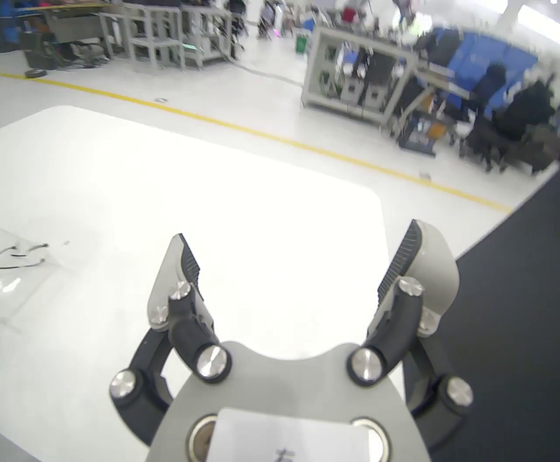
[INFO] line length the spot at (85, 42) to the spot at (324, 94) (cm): 374
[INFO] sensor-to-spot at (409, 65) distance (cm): 238
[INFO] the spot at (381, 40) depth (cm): 237
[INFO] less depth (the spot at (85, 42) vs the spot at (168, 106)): spot at (168, 106)
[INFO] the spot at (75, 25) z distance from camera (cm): 254
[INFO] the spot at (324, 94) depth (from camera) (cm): 290
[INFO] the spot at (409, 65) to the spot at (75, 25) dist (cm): 459
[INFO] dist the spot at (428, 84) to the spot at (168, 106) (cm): 306
